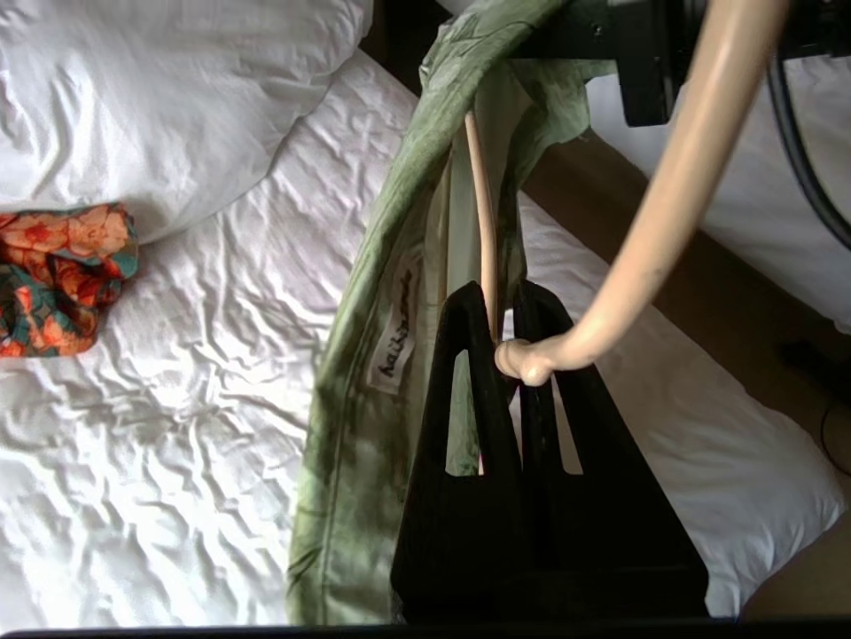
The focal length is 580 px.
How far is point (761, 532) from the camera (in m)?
0.774
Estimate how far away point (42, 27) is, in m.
0.816
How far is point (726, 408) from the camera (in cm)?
85.5
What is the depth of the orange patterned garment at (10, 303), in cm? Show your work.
Actual size ~ 22.1 cm
Endpoints: (5, 214), (13, 356)
Size in the image = sqrt((13 - 5)**2 + (356 - 214)**2) = 142 px
Depth = focal length * actual size / size in the image = 580 * 22.1 / 142 = 90.3 cm
